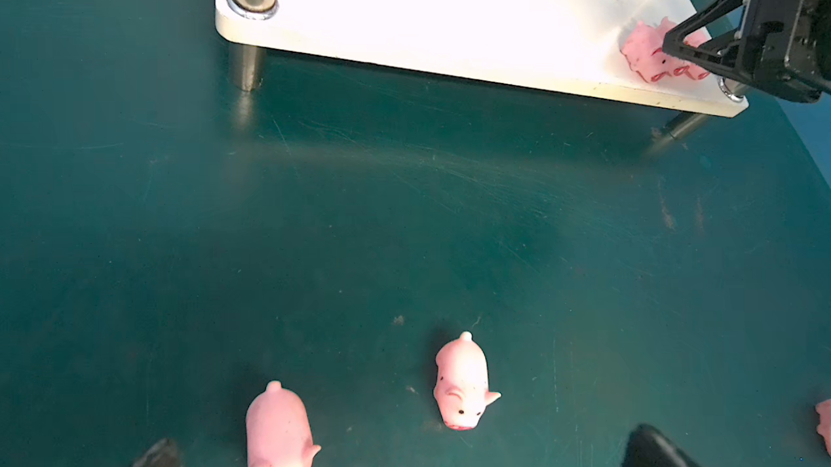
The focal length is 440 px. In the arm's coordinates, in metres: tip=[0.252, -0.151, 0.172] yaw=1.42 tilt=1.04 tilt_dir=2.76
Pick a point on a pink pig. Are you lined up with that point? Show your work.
Pink pig: at (280, 435)
Where the gripper would land if lowered straight down: (286, 462)
Gap right in the image ~ -0.005 m
Gap up in the image ~ 0.010 m
Image right, in the arm's axes = (cos(yaw), sin(yaw)) = (cos(1.42), sin(1.42)) = (0.150, 0.989)
Image up, in the arm's axes = (-sin(yaw), cos(yaw)) = (-0.989, 0.150)
Move = gap right * image right + gap up * image up = -0.005 * (0.150, 0.989) + 0.010 * (-0.989, 0.150) = (-0.011, -0.003) m
Goal = tip + move = (0.252, -0.151) + (-0.011, -0.003) = (0.241, -0.154) m
Distance to move = sqrt((-0.011)**2 + (-0.003)**2) = 0.011 m
Lined up (within 0.02 m)? 0.011 < 0.02, so yes
